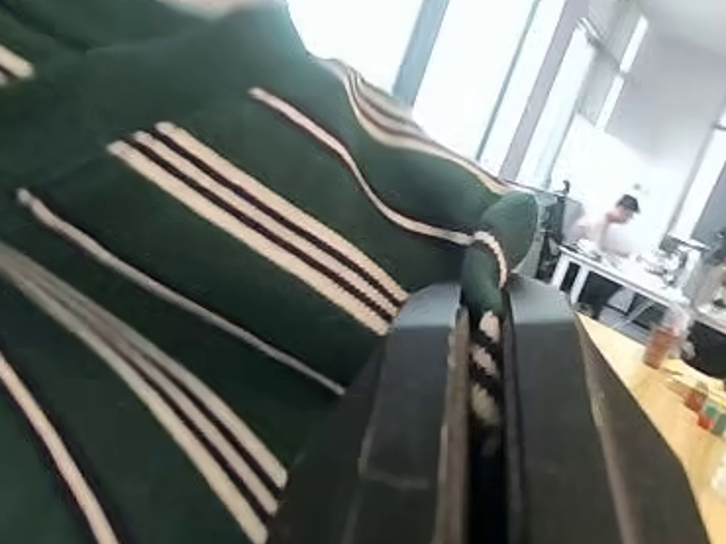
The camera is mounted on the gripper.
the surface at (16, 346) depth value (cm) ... 11.6
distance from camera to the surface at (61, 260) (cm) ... 11.5
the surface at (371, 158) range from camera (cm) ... 11.5
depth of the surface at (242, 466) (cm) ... 10.4
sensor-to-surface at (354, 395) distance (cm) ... 6.7
